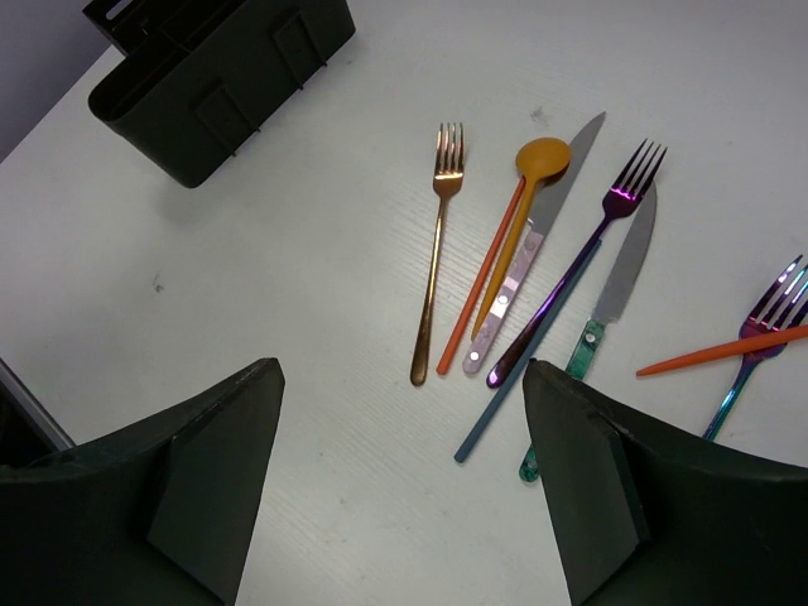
Input: Where in the image can you see an orange handle?
Output: (720, 352)
Input: tcp to the lilac-handled knife along the approach axis, how far
A rough figure will do. Say it as you would aloud.
Output: nineteen centimetres
Input: Point to a teal-purple fork.
Output: (760, 322)
Input: what is distance of the copper fork at (436, 253) to the camera
A rough figure will do. Say it as you would aloud.
Output: thirty-eight centimetres
